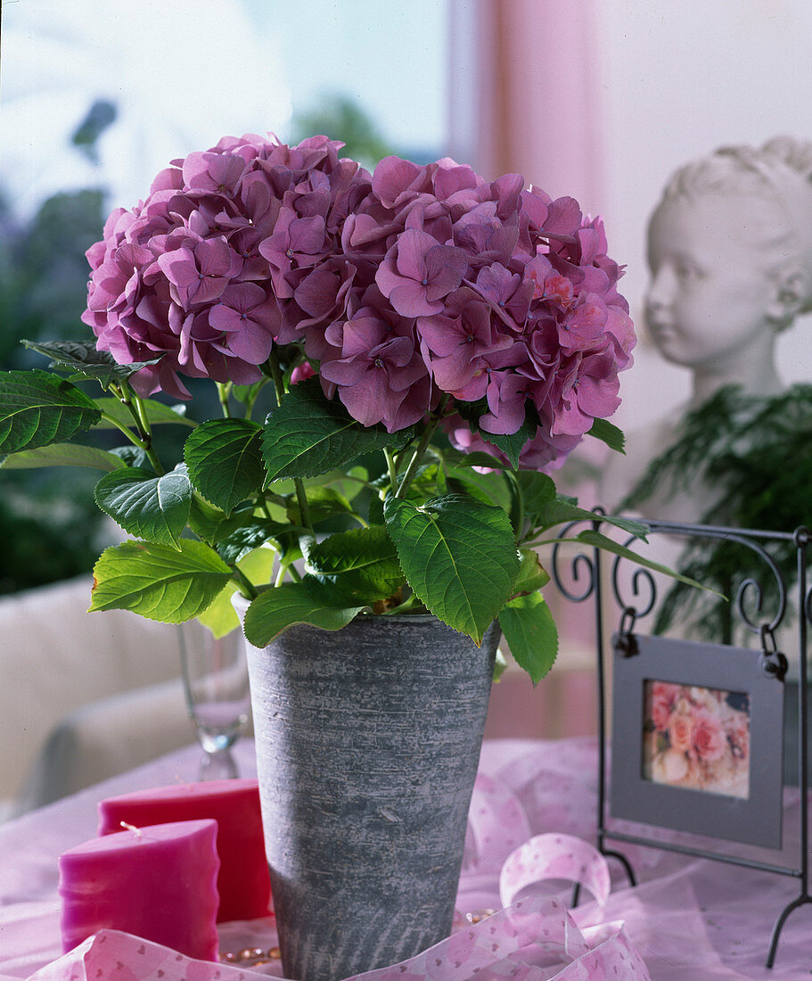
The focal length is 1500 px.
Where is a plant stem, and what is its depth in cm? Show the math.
Location: (296, 480)
Opposite edges: (273, 350), (312, 532)
Size in the image = sqrt((312 - 273)^2 + (532 - 350)^2) = 186 px
Physical size: about 10.6 cm
Depth = focal length * physical size / size in the image = 1500 * 10.6 / 186 = 85.5 cm
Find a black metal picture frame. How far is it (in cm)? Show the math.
Location: (701, 738)
Opposite edges: (651, 637), (746, 843)
Size in the image = sqrt((746 - 651)^2 + (843 - 637)^2) = 227 px
Physical size: about 15.7 cm
Depth = focal length * physical size / size in the image = 1500 * 15.7 / 227 = 103.7 cm
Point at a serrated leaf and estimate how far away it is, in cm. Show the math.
Location: (456, 557)
Opposite edges: (399, 498), (496, 616)
Size in the image = sqrt((496 - 399)^2 + (616 - 498)^2) = 153 px
Physical size: about 8.0 cm
Depth = focal length * physical size / size in the image = 1500 * 8.0 / 153 = 78.4 cm
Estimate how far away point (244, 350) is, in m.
0.80
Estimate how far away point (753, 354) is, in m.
1.44
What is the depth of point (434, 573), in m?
0.78
